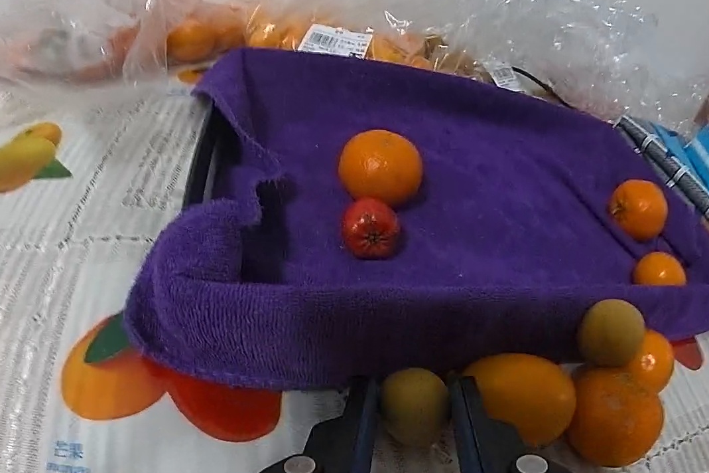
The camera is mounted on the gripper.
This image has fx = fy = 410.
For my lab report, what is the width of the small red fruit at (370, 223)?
approximately 2.3 cm
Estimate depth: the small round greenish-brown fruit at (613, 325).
approximately 13.9 cm
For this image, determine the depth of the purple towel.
approximately 10.4 cm
